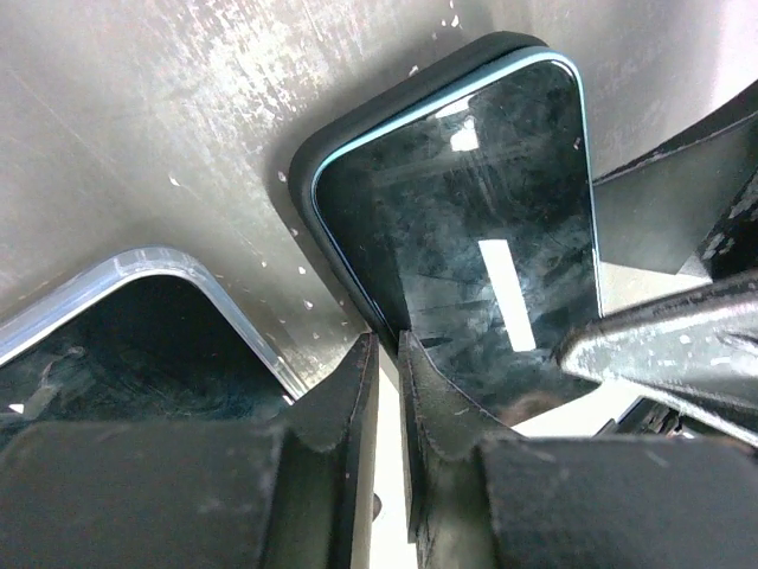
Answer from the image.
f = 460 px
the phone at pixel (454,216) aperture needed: 0.076 m
